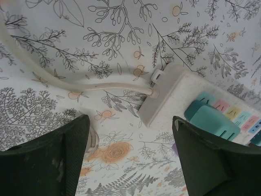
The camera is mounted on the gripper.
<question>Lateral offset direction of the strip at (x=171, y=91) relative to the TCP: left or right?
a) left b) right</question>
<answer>b)</answer>
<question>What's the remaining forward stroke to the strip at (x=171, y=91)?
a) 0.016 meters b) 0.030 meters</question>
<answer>b)</answer>
